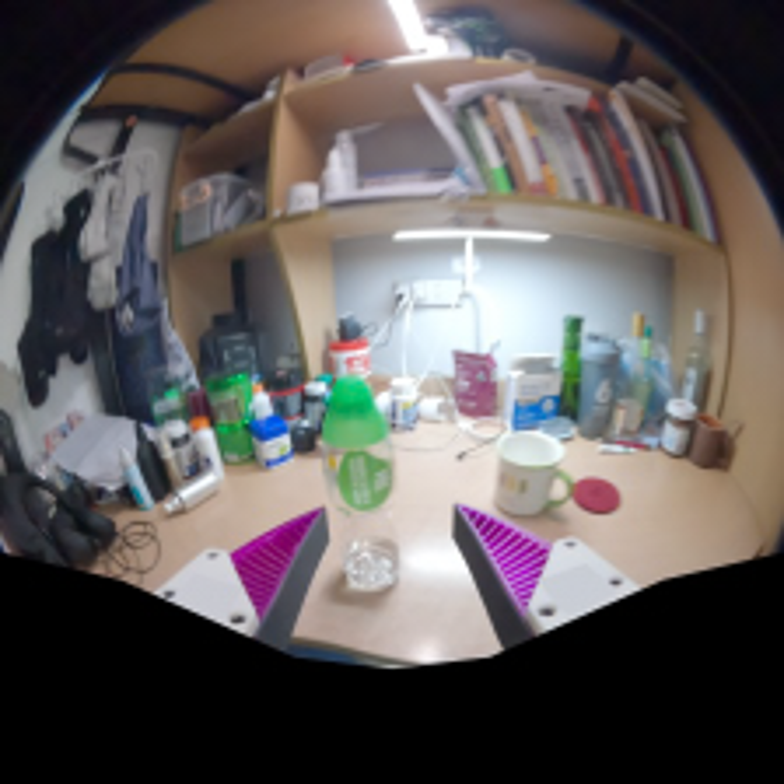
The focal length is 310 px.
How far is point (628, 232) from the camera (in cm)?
42.5
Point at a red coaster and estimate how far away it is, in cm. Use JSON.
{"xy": [596, 495], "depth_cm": 37.9}
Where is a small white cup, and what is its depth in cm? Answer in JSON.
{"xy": [526, 474], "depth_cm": 35.0}
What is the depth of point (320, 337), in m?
0.736
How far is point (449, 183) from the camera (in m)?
0.331
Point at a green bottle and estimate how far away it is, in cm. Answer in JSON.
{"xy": [358, 456], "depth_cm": 22.6}
